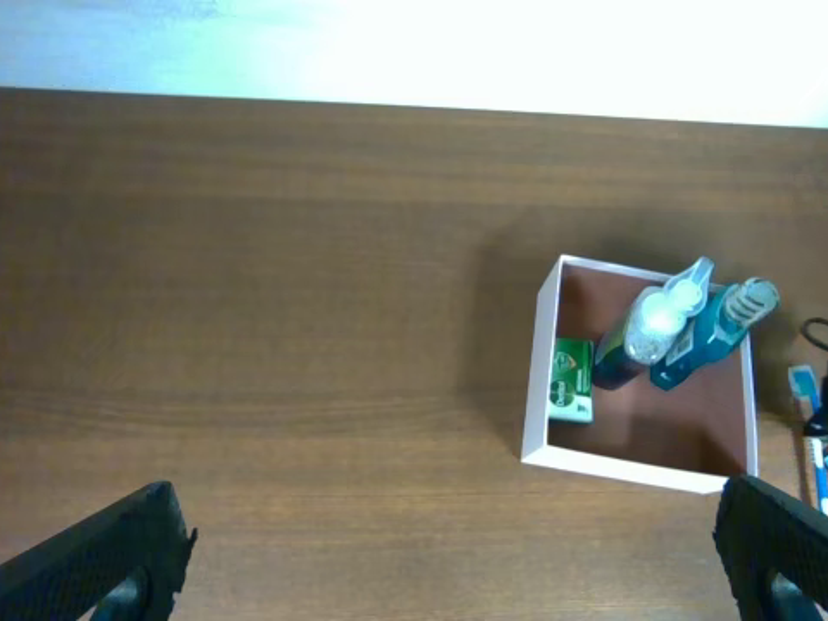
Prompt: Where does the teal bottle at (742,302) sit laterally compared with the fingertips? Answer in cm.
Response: Right: 23.5 cm.

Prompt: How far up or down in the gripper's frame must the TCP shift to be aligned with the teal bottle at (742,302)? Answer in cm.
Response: Down: 12.5 cm.

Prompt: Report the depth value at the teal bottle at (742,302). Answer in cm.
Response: Roughly 46.4 cm.

